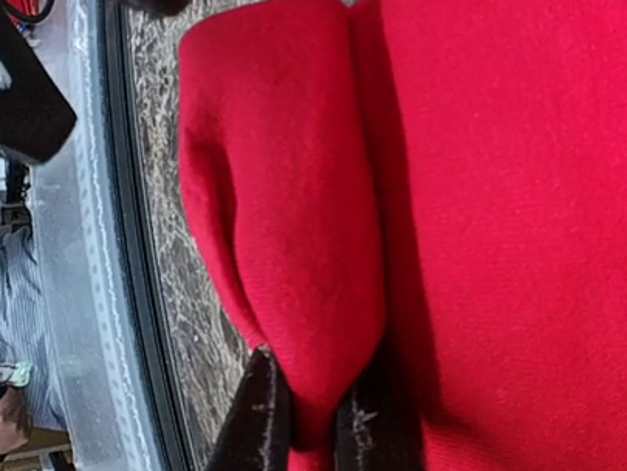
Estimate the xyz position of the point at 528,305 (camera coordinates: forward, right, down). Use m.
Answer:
(0.061, 0.026, 0.009)

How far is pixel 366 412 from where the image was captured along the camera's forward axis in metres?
0.063

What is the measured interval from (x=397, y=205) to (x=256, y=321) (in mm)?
29

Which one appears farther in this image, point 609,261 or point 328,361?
point 328,361

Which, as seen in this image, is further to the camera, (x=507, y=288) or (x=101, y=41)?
(x=101, y=41)

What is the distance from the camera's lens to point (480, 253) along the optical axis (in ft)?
0.218

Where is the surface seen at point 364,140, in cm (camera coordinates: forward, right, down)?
(7.9, 0.8, -1.4)

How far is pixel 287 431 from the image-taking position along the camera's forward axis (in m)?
0.064

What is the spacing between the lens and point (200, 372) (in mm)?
172

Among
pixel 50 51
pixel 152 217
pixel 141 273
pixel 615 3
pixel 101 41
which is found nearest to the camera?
pixel 615 3

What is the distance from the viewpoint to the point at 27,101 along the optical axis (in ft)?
0.275

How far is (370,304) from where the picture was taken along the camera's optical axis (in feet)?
0.250

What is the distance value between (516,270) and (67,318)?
44.4 cm

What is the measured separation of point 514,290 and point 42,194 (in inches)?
20.79

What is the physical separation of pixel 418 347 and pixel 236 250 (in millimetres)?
31

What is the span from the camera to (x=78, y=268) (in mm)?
336

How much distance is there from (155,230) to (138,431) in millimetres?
118

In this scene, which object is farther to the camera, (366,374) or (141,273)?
(141,273)

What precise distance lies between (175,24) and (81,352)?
302 millimetres

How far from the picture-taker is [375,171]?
0.079m

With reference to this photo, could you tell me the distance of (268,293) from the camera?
0.247 feet

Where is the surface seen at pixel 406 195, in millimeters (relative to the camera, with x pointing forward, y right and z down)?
(75, 13, -6)

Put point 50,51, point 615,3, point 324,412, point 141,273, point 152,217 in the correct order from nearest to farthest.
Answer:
point 615,3 < point 324,412 < point 152,217 < point 141,273 < point 50,51
